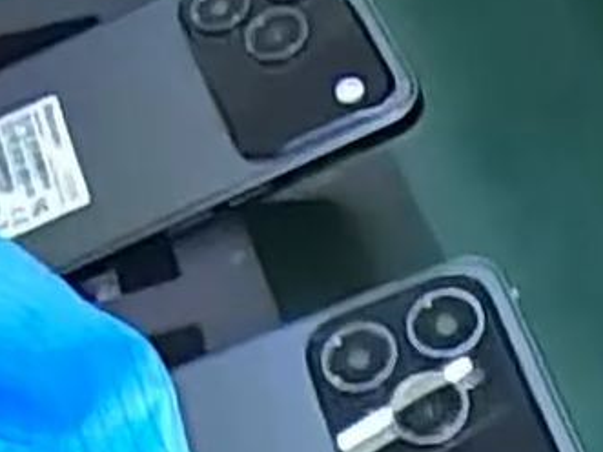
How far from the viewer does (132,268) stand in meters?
0.36

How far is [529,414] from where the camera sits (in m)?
0.30

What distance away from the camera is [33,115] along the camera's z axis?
15.01 inches

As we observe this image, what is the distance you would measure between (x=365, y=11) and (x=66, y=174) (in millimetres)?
89

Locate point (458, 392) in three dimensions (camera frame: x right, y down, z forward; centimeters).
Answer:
(3.3, 3.6, 30.8)

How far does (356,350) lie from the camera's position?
1.048 ft

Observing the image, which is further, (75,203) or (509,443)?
(75,203)

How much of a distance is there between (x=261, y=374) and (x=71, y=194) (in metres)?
0.08

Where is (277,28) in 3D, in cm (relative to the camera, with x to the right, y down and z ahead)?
(-0.6, -5.2, 37.8)

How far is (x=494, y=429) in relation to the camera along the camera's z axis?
0.30 metres

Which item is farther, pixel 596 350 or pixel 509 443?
pixel 596 350

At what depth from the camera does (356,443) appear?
0.31m

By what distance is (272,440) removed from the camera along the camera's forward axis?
1.035 ft

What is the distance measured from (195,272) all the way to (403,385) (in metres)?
0.07

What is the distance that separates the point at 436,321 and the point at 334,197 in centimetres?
11.5

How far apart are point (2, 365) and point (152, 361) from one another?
0.04m

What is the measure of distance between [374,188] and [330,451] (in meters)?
0.14

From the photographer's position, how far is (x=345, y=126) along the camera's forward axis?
35.8cm

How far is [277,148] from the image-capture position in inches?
14.04

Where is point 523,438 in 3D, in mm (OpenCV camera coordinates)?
(46, 44, 300)

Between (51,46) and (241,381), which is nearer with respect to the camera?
(241,381)
